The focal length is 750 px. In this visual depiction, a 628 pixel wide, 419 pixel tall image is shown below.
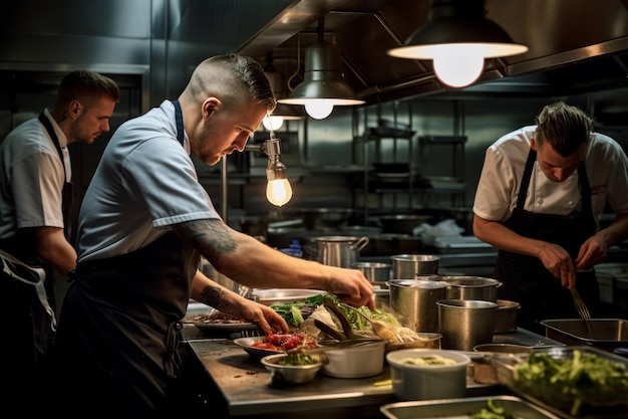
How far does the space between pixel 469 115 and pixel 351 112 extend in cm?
134

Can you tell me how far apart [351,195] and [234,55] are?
16.8 ft

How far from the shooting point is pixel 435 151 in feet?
25.8

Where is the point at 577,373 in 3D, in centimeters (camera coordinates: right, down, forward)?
(55, 34, 157)

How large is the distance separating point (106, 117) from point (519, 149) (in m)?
2.16

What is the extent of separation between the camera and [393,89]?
3906 mm

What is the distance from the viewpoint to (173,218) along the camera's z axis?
2133mm

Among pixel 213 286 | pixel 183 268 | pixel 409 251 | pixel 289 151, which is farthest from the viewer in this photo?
pixel 289 151

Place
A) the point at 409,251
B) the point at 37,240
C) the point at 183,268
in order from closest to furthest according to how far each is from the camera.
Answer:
the point at 183,268 < the point at 37,240 < the point at 409,251

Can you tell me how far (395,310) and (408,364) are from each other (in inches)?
30.2

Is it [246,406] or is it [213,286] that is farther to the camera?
[213,286]

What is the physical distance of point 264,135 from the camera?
23.0ft

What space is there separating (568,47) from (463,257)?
9.99 ft

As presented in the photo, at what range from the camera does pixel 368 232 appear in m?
6.00

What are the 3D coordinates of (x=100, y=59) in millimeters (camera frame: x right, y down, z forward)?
(-1758, -1233, 6152)

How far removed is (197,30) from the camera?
462 centimetres

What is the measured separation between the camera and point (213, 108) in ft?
8.18

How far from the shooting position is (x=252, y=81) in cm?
246

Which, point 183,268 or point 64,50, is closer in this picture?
point 183,268

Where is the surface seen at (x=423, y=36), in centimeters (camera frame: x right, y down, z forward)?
(28, -44, 189)

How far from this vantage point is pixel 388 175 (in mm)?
7141

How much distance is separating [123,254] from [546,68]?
1684 mm

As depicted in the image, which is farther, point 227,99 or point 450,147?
point 450,147
